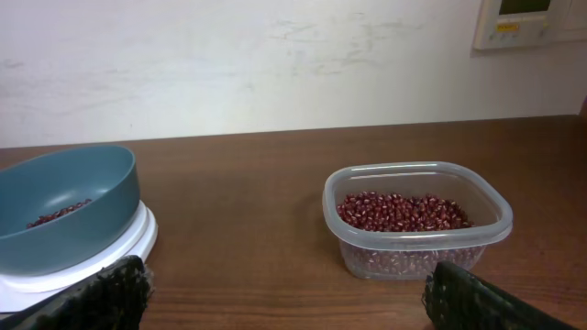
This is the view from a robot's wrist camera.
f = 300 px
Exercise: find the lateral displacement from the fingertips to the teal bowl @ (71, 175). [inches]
left by 10.8 inches

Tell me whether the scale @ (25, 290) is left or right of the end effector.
left

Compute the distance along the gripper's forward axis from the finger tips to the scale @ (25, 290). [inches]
4.9 inches

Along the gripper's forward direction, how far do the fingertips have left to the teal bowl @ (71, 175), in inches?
10.0 inches

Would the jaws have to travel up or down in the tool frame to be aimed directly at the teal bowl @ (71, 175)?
down

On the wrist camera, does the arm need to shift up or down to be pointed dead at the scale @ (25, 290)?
down

